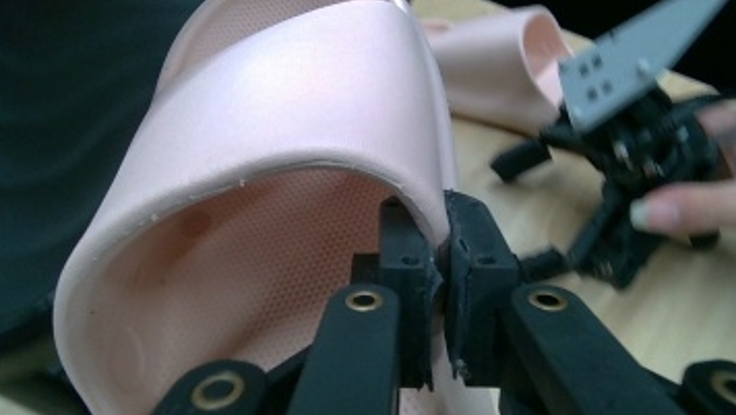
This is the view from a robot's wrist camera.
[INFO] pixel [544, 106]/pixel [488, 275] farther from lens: pixel [544, 106]
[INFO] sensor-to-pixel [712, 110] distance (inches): 9.5
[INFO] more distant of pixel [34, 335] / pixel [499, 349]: pixel [34, 335]
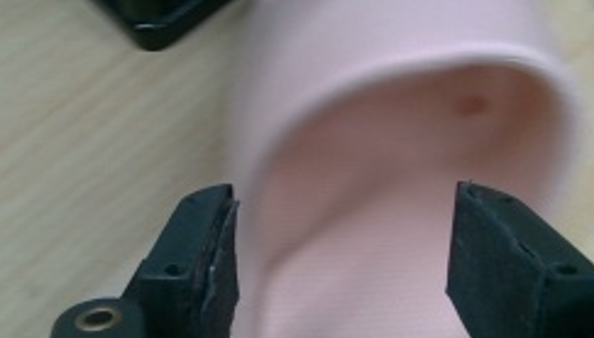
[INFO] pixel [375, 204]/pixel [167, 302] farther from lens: pixel [375, 204]
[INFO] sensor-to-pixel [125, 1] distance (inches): 8.4
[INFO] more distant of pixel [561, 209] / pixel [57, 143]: pixel [57, 143]
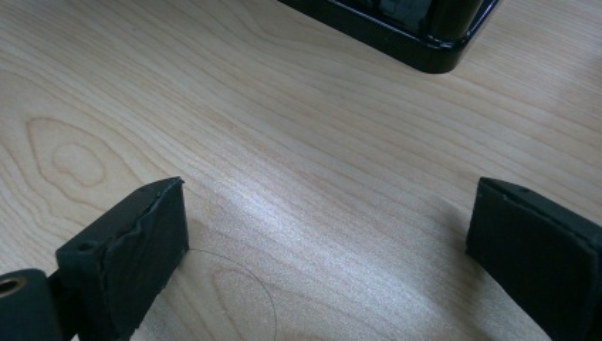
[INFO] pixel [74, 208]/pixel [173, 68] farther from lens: pixel [173, 68]
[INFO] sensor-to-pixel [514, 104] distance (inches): 4.8
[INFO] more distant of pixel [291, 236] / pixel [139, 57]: pixel [139, 57]
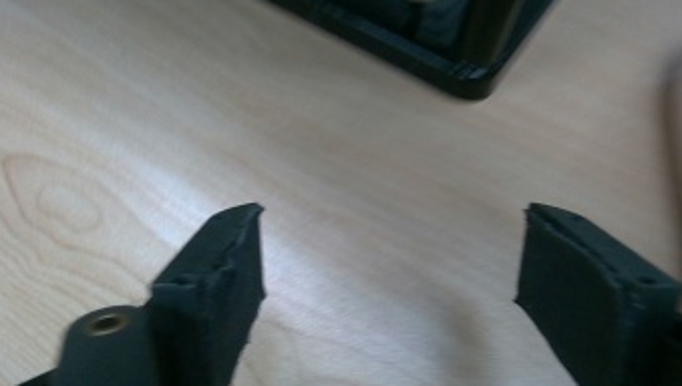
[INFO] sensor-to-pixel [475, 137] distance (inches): 6.3
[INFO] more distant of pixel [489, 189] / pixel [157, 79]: pixel [157, 79]
